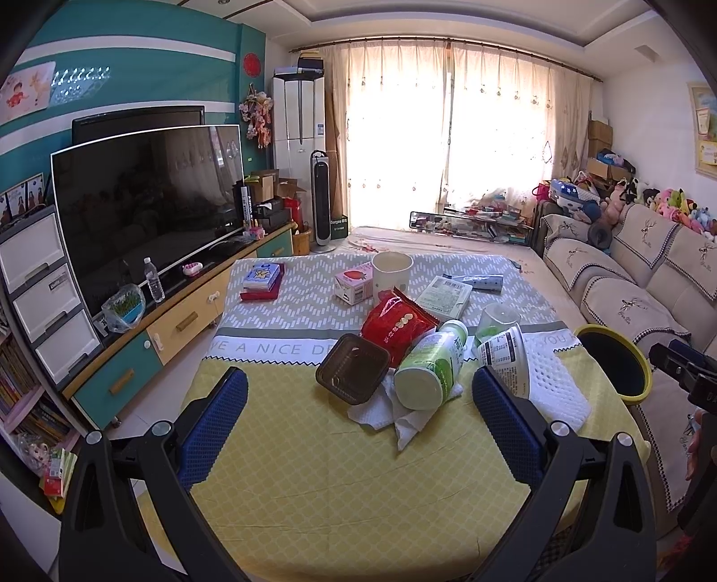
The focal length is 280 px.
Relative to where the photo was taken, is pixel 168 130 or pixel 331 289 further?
pixel 168 130

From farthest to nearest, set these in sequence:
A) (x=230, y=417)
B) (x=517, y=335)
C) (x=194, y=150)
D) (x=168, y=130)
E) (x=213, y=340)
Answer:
(x=194, y=150) → (x=168, y=130) → (x=213, y=340) → (x=517, y=335) → (x=230, y=417)

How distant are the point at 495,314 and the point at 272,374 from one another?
295 mm

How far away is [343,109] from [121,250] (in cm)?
253.6

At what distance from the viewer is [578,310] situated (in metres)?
1.334

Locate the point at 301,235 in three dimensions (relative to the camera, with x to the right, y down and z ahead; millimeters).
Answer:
(-498, -545, 2446)

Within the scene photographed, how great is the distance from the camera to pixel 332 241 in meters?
2.707

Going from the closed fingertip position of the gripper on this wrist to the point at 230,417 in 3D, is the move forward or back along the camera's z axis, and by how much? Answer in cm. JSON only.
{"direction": "back", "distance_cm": 4.0}

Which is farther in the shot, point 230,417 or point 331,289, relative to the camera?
point 331,289

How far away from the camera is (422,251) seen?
2.165 meters

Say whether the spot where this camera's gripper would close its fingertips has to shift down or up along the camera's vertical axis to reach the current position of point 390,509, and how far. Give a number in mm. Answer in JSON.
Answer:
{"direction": "down", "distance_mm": 151}

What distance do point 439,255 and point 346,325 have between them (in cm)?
29.7

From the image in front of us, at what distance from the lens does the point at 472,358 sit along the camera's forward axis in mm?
349

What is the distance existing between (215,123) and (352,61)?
1.641 metres

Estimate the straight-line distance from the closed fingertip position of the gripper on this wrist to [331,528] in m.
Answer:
0.166

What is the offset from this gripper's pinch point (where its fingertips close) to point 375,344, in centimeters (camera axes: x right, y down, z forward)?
(2.2, 2.0, 17.2)

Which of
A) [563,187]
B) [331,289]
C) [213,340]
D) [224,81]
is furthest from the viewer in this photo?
[563,187]

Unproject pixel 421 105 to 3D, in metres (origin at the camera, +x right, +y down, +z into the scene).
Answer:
(0.673, -1.962, 2.306)

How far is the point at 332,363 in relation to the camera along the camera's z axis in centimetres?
31.1

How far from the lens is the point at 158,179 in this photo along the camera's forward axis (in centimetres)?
119.7

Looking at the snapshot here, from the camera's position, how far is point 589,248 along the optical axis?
58.22 inches

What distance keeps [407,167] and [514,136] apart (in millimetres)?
1250

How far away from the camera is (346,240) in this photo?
2.431m

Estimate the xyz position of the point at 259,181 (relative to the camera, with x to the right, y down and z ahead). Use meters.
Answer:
(-0.755, -0.886, 1.933)

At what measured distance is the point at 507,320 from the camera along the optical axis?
0.308 meters

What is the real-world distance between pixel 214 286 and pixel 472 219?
2356 millimetres
